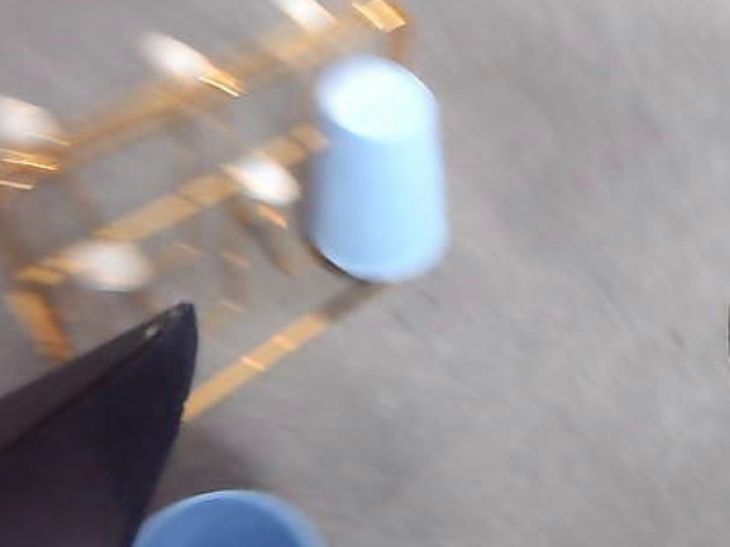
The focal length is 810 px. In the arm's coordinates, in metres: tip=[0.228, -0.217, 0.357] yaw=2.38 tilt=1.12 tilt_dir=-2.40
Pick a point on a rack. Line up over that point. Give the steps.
Rack: at (278, 345)
Going straight down, the gripper lands: below the picture
Gap right in the picture ~ -0.070 m
Gap up in the picture ~ 0.186 m
Picture right, in the arm's axes = (cos(yaw), sin(yaw)) = (cos(2.38), sin(2.38)) = (-0.724, 0.690)
Picture up, in the arm's axes = (-sin(yaw), cos(yaw)) = (-0.690, -0.724)
Move = gap right * picture right + gap up * picture up = -0.070 * (-0.724, 0.690) + 0.186 * (-0.690, -0.724) = (-0.078, -0.183) m
Goal = tip + move = (0.228, -0.217) + (-0.078, -0.183) = (0.150, -0.400) m
Length of the move = sqrt((-0.078)**2 + (-0.183)**2) = 0.199 m
Lined up already (within 0.02 m)? 0.199 >= 0.02, so no
